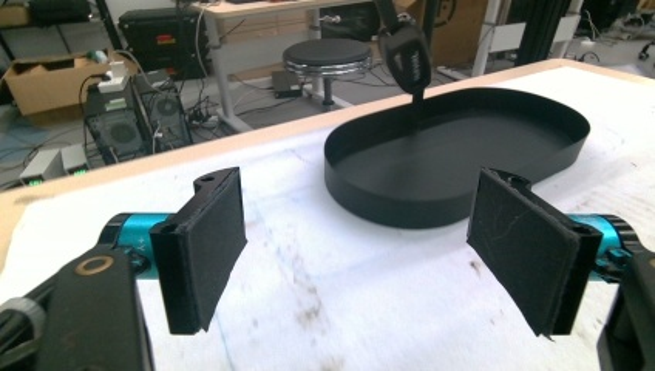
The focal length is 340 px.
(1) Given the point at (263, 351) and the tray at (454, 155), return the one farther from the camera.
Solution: The tray at (454, 155)
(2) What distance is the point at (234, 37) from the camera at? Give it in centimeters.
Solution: 164 centimeters
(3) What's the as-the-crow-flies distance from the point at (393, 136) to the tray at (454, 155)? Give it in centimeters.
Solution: 7 centimeters
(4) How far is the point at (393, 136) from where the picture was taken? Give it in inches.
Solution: 15 inches
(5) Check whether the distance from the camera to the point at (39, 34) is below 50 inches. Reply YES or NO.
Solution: NO
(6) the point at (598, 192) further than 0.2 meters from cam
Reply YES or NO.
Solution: YES
